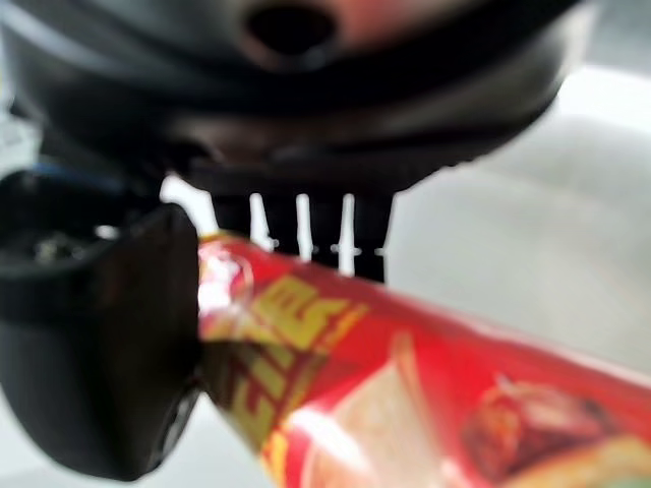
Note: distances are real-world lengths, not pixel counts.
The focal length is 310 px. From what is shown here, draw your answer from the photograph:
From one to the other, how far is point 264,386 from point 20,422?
0.163 feet

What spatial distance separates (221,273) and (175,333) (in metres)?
0.025

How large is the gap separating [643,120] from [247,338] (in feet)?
0.790

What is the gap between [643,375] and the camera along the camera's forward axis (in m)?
0.054

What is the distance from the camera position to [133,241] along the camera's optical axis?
5.6 cm

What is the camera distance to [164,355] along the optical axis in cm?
7.1

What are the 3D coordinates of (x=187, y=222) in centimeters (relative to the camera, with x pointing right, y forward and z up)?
(-3.1, 7.0, 0.7)

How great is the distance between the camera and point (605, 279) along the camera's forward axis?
169mm

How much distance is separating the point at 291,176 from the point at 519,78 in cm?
4.6

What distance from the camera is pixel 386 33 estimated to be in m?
0.044

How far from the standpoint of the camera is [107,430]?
6.3 cm

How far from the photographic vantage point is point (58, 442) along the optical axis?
2.51 inches

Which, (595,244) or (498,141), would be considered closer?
(498,141)

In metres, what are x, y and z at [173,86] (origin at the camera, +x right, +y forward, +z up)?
(-0.023, 0.046, 0.025)

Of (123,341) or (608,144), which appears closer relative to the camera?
(123,341)

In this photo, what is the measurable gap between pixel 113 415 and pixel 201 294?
0.037 metres

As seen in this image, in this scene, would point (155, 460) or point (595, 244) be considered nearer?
point (155, 460)

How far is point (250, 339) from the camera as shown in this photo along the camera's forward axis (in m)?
0.077

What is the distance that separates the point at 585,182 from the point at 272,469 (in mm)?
225

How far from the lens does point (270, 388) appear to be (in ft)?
0.226

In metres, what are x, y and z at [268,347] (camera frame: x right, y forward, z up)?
(-0.014, 0.074, -0.022)
